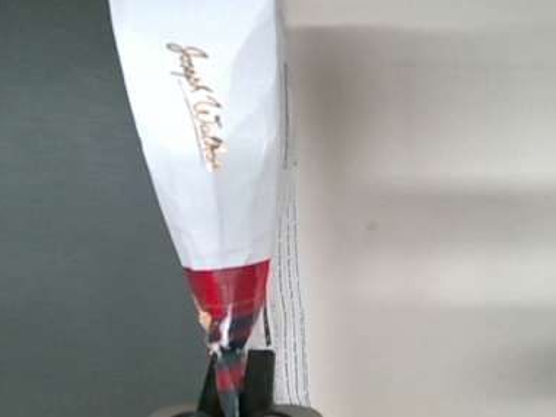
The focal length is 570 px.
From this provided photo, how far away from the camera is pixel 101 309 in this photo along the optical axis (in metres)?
0.31

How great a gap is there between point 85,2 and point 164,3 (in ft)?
0.67

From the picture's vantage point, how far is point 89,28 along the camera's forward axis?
0.29m

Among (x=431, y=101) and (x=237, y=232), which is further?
(x=431, y=101)

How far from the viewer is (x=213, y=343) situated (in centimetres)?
12.9

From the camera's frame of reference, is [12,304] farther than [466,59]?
Yes

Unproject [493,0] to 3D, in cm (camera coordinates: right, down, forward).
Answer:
(10.9, -10.5, 28.0)

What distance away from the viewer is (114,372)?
31.8cm

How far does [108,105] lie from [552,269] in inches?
9.80

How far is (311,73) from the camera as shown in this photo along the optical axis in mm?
289

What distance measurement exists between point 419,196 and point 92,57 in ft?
0.61

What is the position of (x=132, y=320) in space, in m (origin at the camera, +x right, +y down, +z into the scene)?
(-0.080, 0.061, 0.313)

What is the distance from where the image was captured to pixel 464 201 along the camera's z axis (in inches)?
11.58

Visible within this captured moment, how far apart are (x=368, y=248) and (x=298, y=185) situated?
5.0 cm

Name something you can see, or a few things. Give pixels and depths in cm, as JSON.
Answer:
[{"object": "tray", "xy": [511, 200], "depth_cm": 29.3}, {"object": "red cookie box", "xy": [199, 110], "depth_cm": 11.7}]

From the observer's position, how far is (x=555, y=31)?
280mm

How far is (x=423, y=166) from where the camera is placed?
293 millimetres
